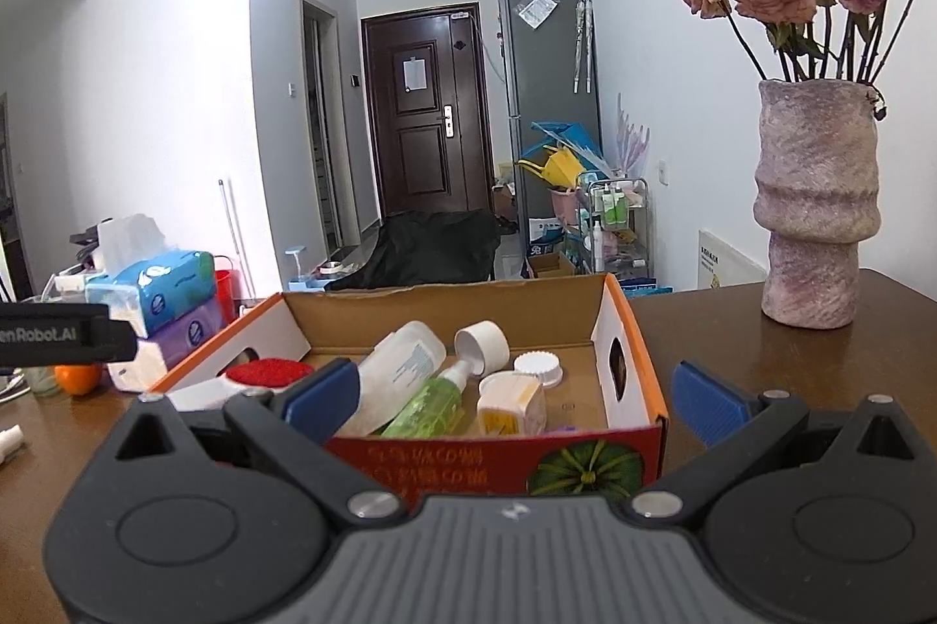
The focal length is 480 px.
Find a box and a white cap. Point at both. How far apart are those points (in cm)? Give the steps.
Box: at (589, 432), depth ≈ 21.2 cm
White cap: at (482, 344), depth ≈ 38.7 cm
Offset across the image ≈ 6.3 cm
Depth offset = 38.7 − 21.2 = 17.5 cm
Straight-line distance = √(offset across the image² + depth offset²) = √(6.3² + 17.5²) = 18.6 cm
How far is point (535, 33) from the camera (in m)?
2.778
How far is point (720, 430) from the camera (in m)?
0.099
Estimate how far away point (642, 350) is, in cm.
28.3
